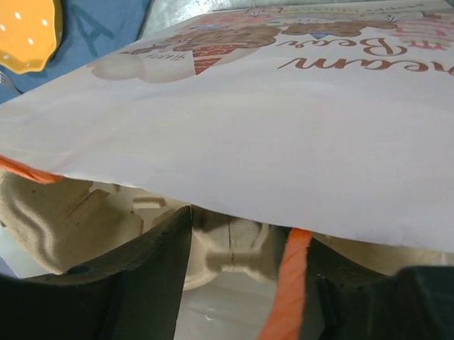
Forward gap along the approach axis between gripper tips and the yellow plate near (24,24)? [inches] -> about 12.5in
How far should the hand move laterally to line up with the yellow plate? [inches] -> 10.8in to the left
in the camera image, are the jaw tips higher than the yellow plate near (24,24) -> no
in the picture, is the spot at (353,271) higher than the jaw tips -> no
